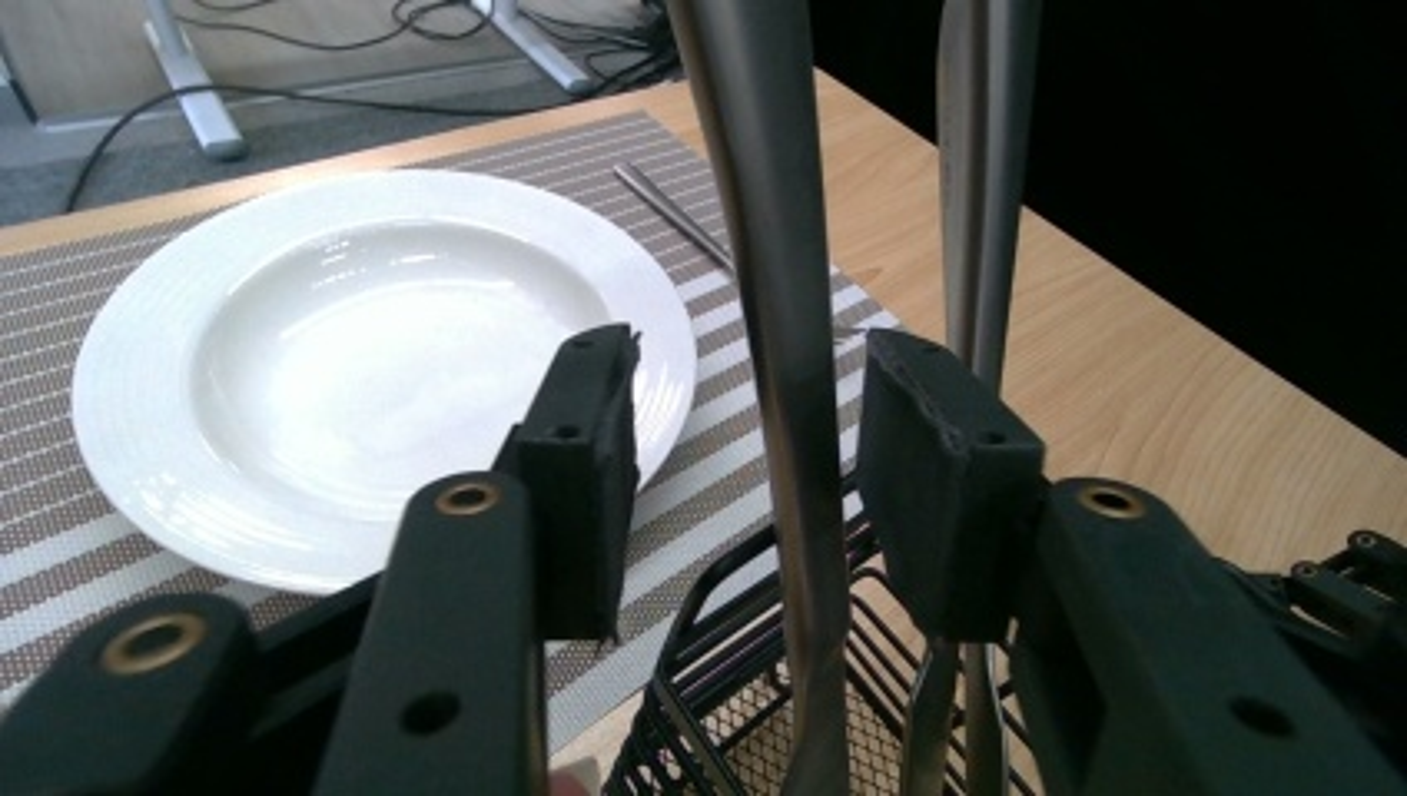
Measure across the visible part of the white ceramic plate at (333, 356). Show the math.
True span ≈ 21.0 cm
Edge pixels: (89, 466), (663, 268)
Span in pixels = sqrt((663 - 89)^2 + (466 - 268)^2) = 607 px
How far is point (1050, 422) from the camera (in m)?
0.348
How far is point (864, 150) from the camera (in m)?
0.489
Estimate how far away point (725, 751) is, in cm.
21.9
